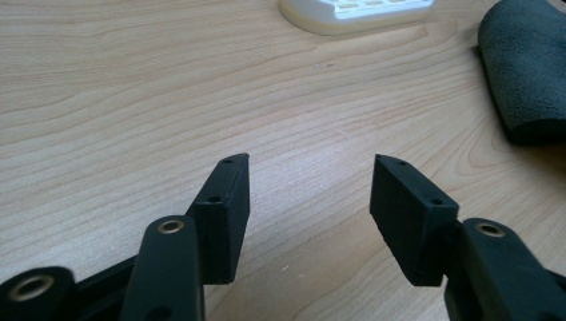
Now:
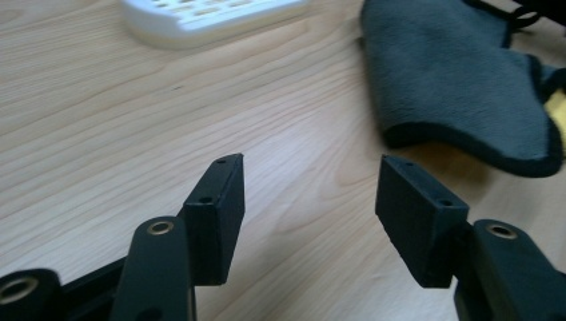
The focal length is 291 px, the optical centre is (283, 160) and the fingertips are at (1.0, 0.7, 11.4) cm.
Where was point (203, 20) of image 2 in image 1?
[348, 13]
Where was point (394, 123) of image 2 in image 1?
[528, 120]
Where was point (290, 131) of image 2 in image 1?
[425, 115]
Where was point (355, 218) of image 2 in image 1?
[490, 194]
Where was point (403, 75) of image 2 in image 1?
[538, 79]
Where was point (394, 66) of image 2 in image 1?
[525, 71]
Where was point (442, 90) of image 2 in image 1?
out of view
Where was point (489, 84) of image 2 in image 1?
out of view
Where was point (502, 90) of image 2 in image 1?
out of view
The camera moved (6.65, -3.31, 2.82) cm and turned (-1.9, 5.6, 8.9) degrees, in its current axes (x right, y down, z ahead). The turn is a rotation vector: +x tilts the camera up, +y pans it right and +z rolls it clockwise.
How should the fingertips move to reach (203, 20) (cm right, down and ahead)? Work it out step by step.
Match in image 1: (348, 13)
Lens distortion: small
Without the rotation = (348, 13) rotated by (1.9, -5.6, -8.9) degrees = (295, -3)
Shift in x = 295 - 203 = 92 px
Pixels from centre = 295 - 283 = 12 px
Depth = (focal length · move right - pixels from centre · move ahead) / shift = (291 · 6.65 - 12 · 2.82) / 92 = (1935.15 - 33.84) / 92 = 1901.31 / 92 = 20.7 cm
Right of the camera = (x - centre x) · depth / focal length = (203 - 283) · 20.7 / 291 = -5.7 cm
Down from the camera = (y - centre y) · depth / focal length = (20 - 160) · 20.7 / 291 = -10.0 cm
Offset = (right, down, depth) - fingertips = (-5.7, -10.0, 20.7) - (1.0, 0.7, 11.4) = (-6.7, -10.7, 9.3) cm
Between the fingers? no
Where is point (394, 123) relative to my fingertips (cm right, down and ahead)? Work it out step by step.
Match in image 1: (528, 120)
Lens distortion: small
Without the rotation = (528, 120) rotated by (1.9, -5.6, -8.9) degrees = (476, 80)
Shift in x = 476 - 394 = 82 px
Pixels from centre = 476 - 283 = 193 px
Depth = (focal length · move right - pixels from centre · move ahead) / shift = (291 · 6.65 - 193 · 2.82) / 82 = (1935.15 - 544.26) / 82 = 1390.89 / 82 = 17.0 cm
Right of the camera = (x - centre x) · depth / focal length = (394 - 283) · 17.0 / 291 = 6.5 cm
Down from the camera = (y - centre y) · depth / focal length = (123 - 160) · 17.0 / 291 = -2.2 cm
Offset = (right, down, depth) - fingertips = (6.5, -2.2, 17.0) - (1.0, 0.7, 11.4) = (5.5, -2.9, 5.6) cm
Between the fingers? no
